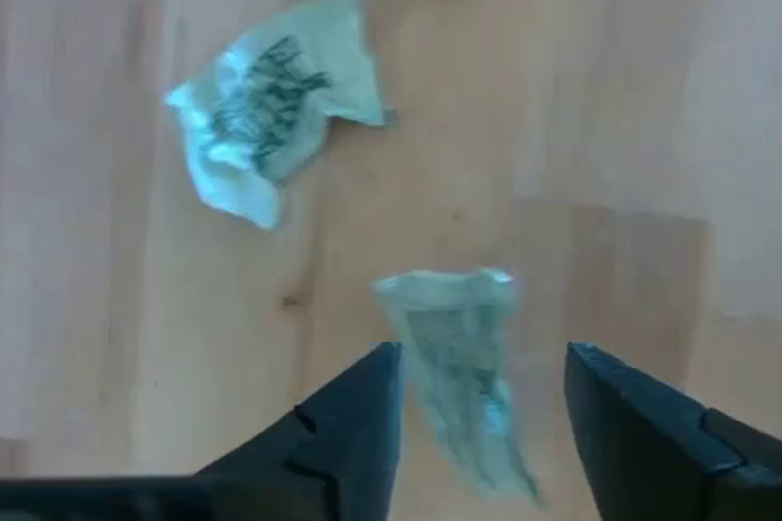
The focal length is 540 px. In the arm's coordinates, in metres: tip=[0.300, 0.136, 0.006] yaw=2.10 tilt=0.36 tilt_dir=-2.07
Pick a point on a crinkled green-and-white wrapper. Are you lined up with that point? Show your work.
Crinkled green-and-white wrapper: at (293, 76)
Going straight down, the gripper lands at: (501, 361)
Error right in the image ≈ -0.047 m
Error up in the image ≈ 0.064 m
Image right, in the arm's axes = (cos(yaw), sin(yaw)) = (cos(2.10), sin(2.10)) = (-0.505, 0.863)
Image up, in the arm's axes = (-sin(yaw), cos(yaw)) = (-0.863, -0.505)
Move = error right * image right + error up * image up = -0.047 * (-0.505, 0.863) + 0.064 * (-0.863, -0.505) = (-0.031, -0.073) m
New position = tip + move = (0.300, 0.136) + (-0.031, -0.073) = (0.269, 0.063) m
Distance to move = sqrt((-0.031)^2 + (-0.073)^2) = 0.079 m
Lined up (within 0.02 m)? 0.079 >= 0.02, so no
